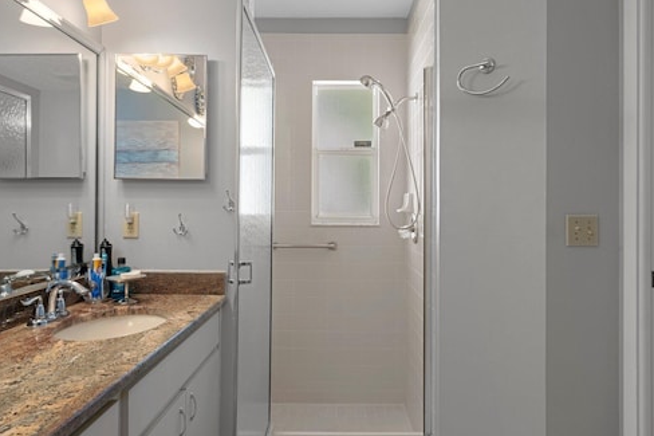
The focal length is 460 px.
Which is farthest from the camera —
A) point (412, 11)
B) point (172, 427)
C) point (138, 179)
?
point (412, 11)

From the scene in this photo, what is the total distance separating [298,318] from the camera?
3221mm

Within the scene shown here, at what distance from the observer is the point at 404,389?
3.19 m

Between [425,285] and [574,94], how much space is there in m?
1.19

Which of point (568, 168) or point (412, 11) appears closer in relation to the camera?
point (568, 168)

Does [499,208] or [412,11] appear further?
[412,11]

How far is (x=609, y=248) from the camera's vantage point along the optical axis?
1697 millimetres

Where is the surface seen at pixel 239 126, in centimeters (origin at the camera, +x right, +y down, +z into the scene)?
(-31, -32, 160)

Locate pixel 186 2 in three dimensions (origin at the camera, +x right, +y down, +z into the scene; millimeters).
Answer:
(-675, -1044, 2204)

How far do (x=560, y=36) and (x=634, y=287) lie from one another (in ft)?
3.18

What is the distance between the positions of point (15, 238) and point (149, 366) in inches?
30.9

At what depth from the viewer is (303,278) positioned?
10.6 feet

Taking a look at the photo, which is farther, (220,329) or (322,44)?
(322,44)

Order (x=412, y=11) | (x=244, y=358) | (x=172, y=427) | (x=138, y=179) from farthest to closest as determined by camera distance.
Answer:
(x=412, y=11)
(x=138, y=179)
(x=244, y=358)
(x=172, y=427)

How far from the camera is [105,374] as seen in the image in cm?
112

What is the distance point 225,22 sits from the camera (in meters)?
2.20

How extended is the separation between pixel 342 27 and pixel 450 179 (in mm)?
1709

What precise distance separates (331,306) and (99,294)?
162 centimetres

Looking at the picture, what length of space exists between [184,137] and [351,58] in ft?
4.98

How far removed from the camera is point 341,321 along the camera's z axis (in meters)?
3.22

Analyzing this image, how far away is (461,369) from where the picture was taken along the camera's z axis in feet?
6.59

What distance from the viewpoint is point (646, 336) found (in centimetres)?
157

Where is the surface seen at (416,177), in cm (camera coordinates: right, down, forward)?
(55, -25, 280)
